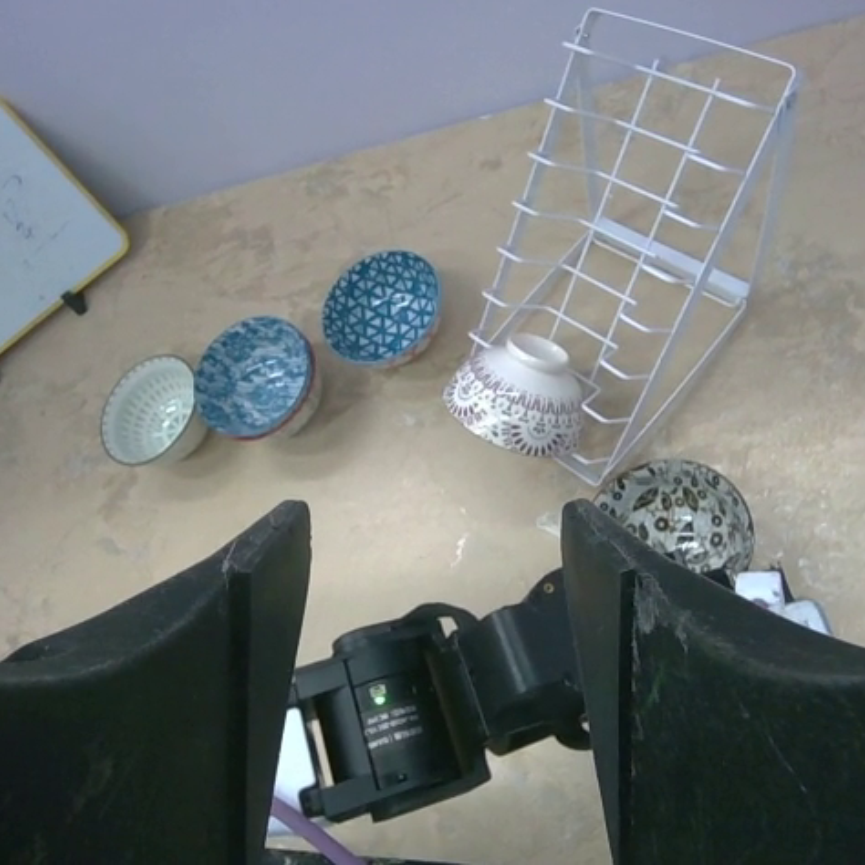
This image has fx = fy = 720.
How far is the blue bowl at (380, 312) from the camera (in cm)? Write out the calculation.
Physical size ≈ 11.0 cm
Edges: (323, 308), (440, 308)
Apparent size = 440 - 323 = 117 px
Depth = focal length · physical size / apparent size = 720 · 11.0 / 117 = 67.7 cm
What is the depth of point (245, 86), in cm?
74.8
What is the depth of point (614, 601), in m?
0.106
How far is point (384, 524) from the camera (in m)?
0.627
